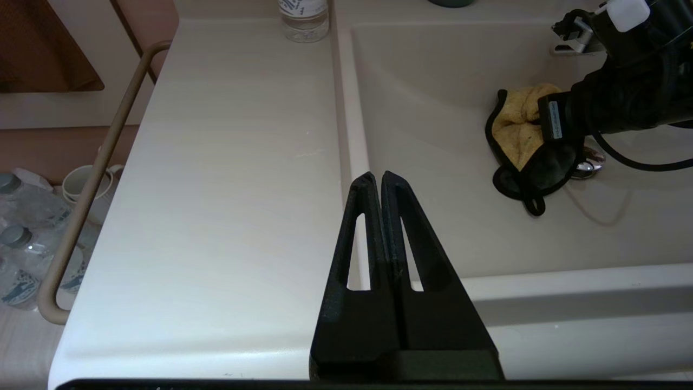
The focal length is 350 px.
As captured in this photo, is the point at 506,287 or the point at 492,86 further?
the point at 492,86

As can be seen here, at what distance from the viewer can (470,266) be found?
36.8 cm

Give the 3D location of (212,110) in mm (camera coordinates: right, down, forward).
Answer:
(-153, -100, 395)

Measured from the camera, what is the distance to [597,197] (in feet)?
1.44

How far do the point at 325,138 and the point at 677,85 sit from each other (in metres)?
0.31

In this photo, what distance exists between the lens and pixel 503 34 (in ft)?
1.44

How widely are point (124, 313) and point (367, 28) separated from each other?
386mm

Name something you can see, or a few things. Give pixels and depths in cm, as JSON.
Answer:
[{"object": "towel bar", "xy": [86, 189], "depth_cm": 34.7}, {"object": "counter", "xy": [227, 162], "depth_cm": 35.1}]

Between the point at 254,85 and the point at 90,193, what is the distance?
0.696 ft

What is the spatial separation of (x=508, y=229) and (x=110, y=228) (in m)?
0.41

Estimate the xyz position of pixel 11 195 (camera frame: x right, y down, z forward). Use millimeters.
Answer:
(-534, -4, 548)

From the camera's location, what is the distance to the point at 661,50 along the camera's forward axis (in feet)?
0.90

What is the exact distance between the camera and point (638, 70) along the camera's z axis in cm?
29.4

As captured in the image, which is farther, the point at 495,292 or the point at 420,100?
the point at 420,100

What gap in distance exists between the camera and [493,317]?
254mm

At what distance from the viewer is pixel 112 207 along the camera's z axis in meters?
0.31

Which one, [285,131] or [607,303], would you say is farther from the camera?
[285,131]

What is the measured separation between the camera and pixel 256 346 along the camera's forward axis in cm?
25.0
